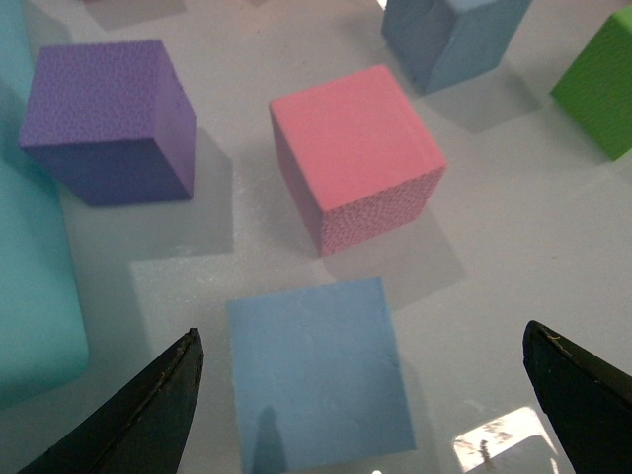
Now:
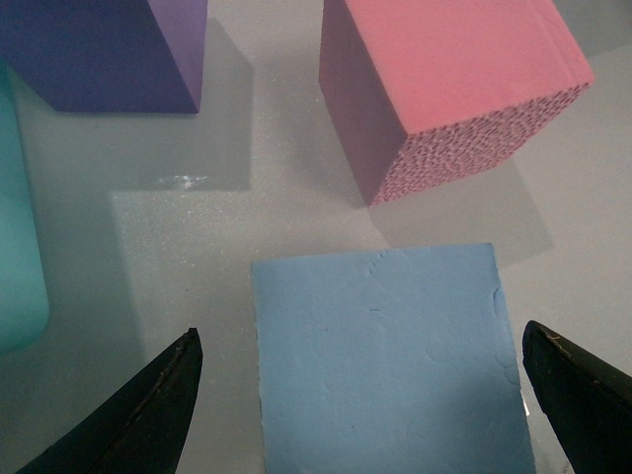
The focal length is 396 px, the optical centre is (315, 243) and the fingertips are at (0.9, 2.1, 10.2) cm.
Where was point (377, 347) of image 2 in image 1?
[307, 349]
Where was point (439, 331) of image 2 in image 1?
[347, 336]
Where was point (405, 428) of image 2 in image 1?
[325, 399]
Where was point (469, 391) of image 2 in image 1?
[366, 373]
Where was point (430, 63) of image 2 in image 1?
[336, 163]
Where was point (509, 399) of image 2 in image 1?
[392, 376]
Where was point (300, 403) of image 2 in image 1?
[258, 388]
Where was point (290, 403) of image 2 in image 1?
[252, 388]
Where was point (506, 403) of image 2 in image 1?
[390, 379]
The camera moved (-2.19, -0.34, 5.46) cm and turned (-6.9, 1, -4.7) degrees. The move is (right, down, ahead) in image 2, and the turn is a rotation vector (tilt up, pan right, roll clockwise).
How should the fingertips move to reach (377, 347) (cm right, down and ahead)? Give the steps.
In image 1: (307, 349)
Lens distortion: small
Without the rotation = (307, 349) rotated by (6.9, -1, 4.7) degrees = (294, 298)
Parallax in x = 294 − 377 = -83 px
Pixels from centre = 294 − 315 = -21 px
Depth = (focal length × move right − pixels from centre × move ahead) ÷ parallax = (396 × (-2.19) − (-21) × 5.46) ÷ (-83) = (-867.24 − (-114.66)) ÷ (-83) = -752.58 ÷ (-83) = 9.1 cm
Right of the camera = (x − centre x) × depth ÷ focal length = (377 − 315) × 9.1 ÷ 396 = 1.4 cm
Down from the camera = (y − centre y) × depth ÷ focal length = (347 − 243) × 9.1 ÷ 396 = 2.4 cm
From the fingertips = (right, down, depth) − fingertips = (1.4, 2.4, 9.1) − (0.9, 2.1, 10.2) = (0.5, 0.3, -1.1) cm
Between the fingers? yes
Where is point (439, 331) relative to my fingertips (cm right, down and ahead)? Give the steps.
In image 1: (347, 336)
Lens distortion: small
Without the rotation = (347, 336) rotated by (6.9, -1, 4.7) degrees = (334, 289)
Parallax in x = 334 − 439 = -105 px
Pixels from centre = 334 − 315 = 19 px
Depth = (focal length × move right − pixels from centre × move ahead) ÷ parallax = (396 × (-2.19) − 19 × 5.46) ÷ (-105) = (-867.24 − 103.74) ÷ (-105) = -970.98 ÷ (-105) = 9.2 cm
Right of the camera = (x − centre x) × depth ÷ focal length = (439 − 315) × 9.2 ÷ 396 = 2.9 cm
Down from the camera = (y − centre y) × depth ÷ focal length = (331 − 243) × 9.2 ÷ 396 = 2.0 cm
From the fingertips = (right, down, depth) − fingertips = (2.9, 2.0, 9.2) − (0.9, 2.1, 10.2) = (2.0, -0.1, -1.0) cm
Between the fingers? maybe
